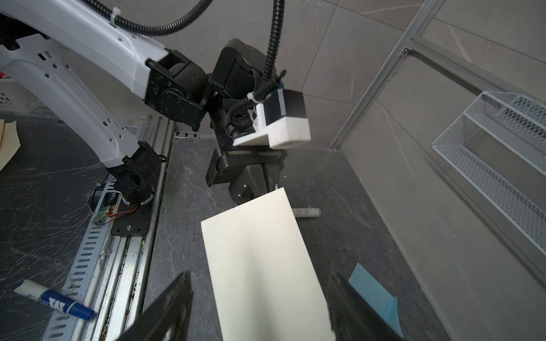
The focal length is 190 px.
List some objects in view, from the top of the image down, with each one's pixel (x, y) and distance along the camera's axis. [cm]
- light blue paper: [374, 293], 49.1 cm
- blue and white marker: [48, 297], 31.8 cm

